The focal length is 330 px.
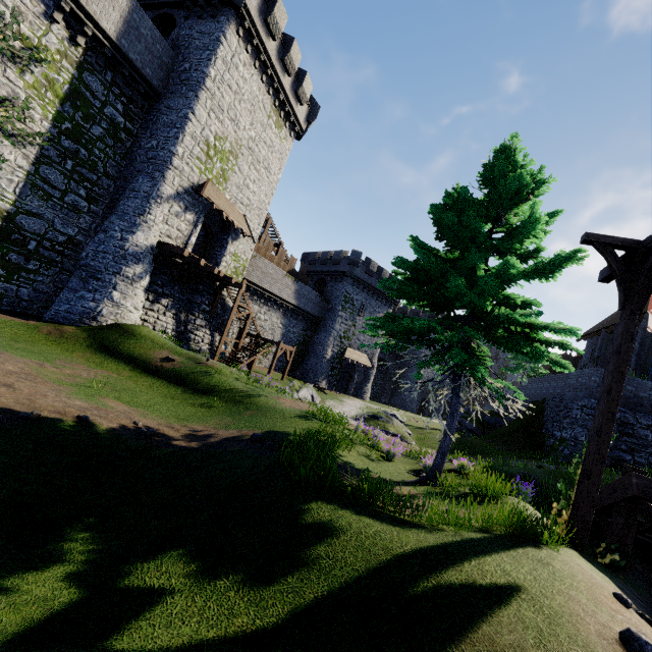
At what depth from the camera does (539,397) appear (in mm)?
27234

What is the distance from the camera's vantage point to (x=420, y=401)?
54.0m

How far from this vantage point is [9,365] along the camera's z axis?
895 centimetres

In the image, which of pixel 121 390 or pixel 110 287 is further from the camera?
pixel 110 287

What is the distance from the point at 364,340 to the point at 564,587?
129 feet

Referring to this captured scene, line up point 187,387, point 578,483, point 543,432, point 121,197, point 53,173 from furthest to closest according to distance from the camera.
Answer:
1. point 543,432
2. point 121,197
3. point 53,173
4. point 187,387
5. point 578,483

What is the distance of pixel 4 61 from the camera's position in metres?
13.0

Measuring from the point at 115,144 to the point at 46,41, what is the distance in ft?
14.4

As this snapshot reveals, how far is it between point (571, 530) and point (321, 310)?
34168 mm

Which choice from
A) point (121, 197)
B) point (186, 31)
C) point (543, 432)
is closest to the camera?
point (121, 197)

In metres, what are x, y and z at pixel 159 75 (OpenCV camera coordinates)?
(-9.30, -13.97, 18.20)

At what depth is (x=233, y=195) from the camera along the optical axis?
22609 mm

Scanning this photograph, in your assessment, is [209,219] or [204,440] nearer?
[204,440]

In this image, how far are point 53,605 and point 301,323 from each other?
116ft

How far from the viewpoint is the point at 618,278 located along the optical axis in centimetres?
716

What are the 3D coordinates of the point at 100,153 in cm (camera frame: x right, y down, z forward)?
(-1178, -901, 1702)

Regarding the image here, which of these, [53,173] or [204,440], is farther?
[53,173]

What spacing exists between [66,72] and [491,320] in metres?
20.8

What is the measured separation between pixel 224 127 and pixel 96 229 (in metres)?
9.73

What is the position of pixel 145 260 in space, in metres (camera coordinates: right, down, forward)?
(-9.53, -3.46, 17.17)

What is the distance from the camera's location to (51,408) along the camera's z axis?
685 cm

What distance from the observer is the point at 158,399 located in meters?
11.1

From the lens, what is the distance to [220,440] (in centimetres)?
800
